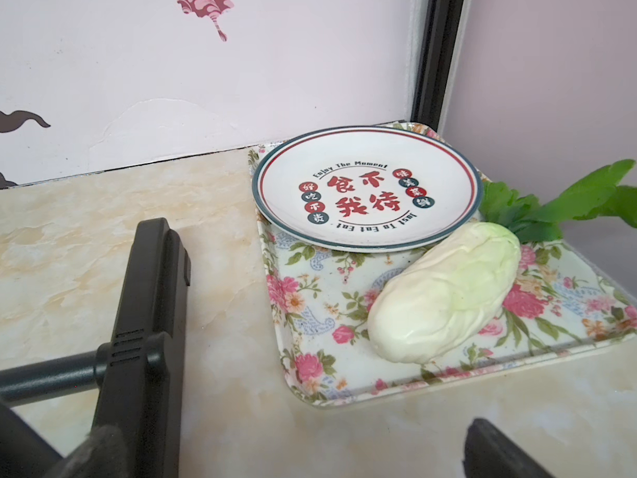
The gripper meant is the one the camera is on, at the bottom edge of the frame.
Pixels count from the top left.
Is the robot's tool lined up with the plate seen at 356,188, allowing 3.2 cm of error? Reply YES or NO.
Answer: NO
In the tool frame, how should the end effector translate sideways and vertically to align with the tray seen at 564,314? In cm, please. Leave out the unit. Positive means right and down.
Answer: (18.7, 6.1)
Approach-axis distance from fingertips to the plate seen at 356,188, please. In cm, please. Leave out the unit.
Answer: 28.7
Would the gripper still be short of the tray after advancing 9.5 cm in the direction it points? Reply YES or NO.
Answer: YES
